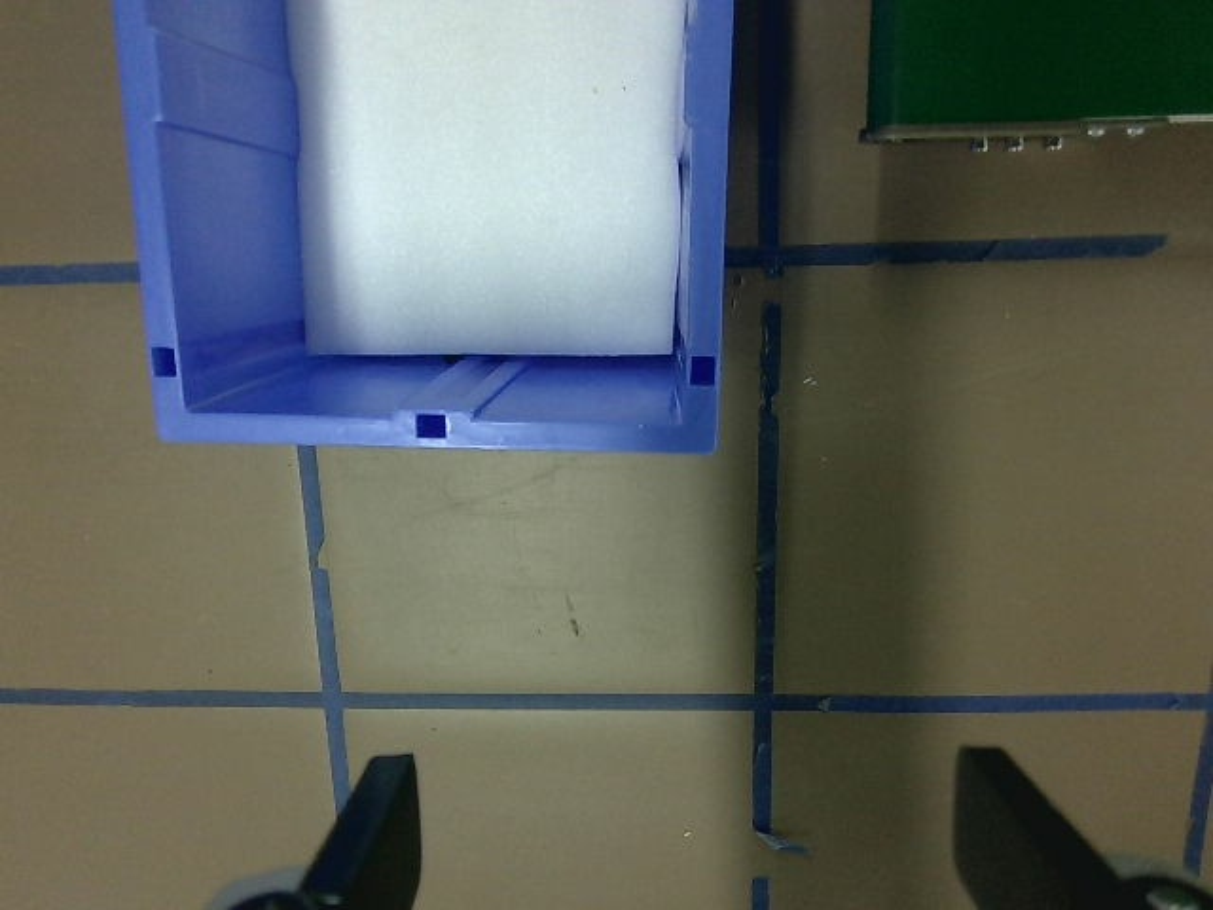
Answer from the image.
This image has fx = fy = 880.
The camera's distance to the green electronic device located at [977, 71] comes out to 0.335 m.
